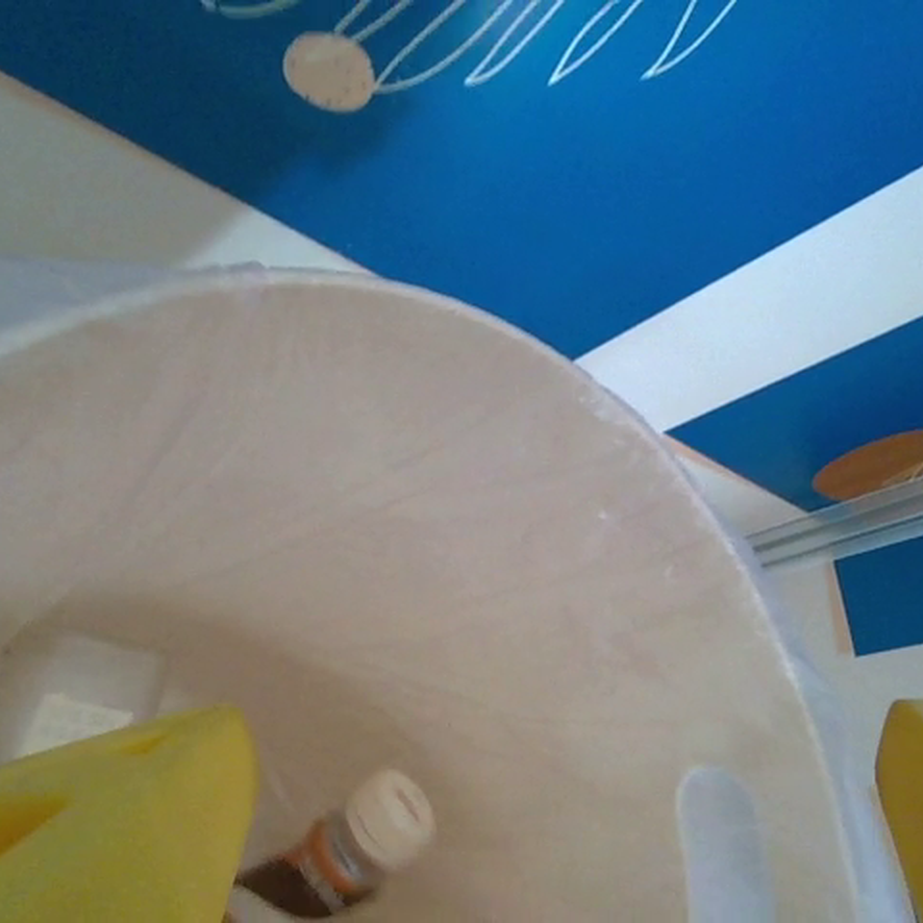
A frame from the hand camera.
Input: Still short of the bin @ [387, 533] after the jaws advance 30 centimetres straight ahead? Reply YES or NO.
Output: NO
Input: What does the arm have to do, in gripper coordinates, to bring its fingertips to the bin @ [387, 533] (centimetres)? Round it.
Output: left: 6 centimetres, down: 6 centimetres, forward: 16 centimetres
